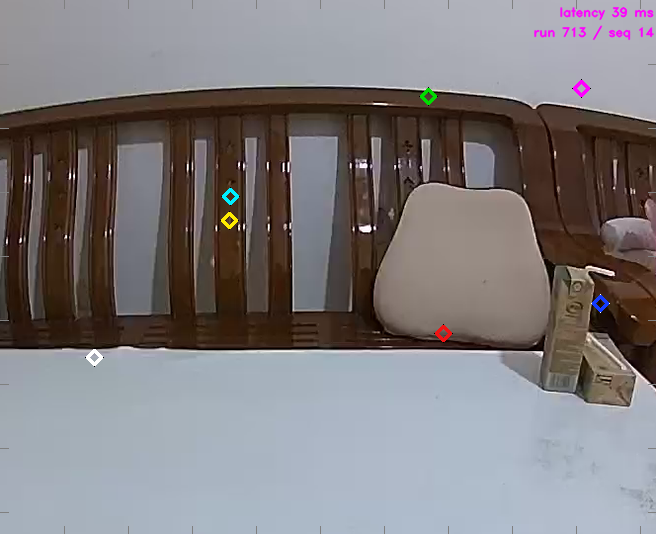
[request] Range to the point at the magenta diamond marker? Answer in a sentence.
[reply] In camera coordinates, the point at the magenta diamond marker has a depth of 1.60 m.
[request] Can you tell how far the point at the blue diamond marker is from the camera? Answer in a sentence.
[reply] The distance from the camera to the point at the blue diamond marker comes out to 1.12 m.
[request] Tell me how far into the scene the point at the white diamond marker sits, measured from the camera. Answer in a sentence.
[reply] The distance from the camera to the point at the white diamond marker comes out to 0.70 m.
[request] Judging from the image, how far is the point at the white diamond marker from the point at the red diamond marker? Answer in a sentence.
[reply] The estimated distance from the point at the red diamond marker to the point at the white diamond marker is 0.85 m.
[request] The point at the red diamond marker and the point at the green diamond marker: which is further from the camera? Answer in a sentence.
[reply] Seen from the camera, of the point at the red diamond marker and the point at the green diamond marker the further one is the point at the green diamond marker.
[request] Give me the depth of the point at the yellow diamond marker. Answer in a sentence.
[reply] As far as I can tell, the point at the yellow diamond marker is 1.52 m from the camera.
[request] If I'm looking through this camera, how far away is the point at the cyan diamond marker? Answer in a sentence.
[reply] Looking through the camera, the point at the cyan diamond marker is about 1.53 m away.
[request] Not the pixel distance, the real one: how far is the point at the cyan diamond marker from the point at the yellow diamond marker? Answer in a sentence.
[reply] The point at the cyan diamond marker and the point at the yellow diamond marker sit about 0.06 m from each other.
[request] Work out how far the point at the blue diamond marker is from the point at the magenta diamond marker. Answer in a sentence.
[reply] The vector from the point at the blue diamond marker to the point at the magenta diamond marker has a length of 0.79 m.
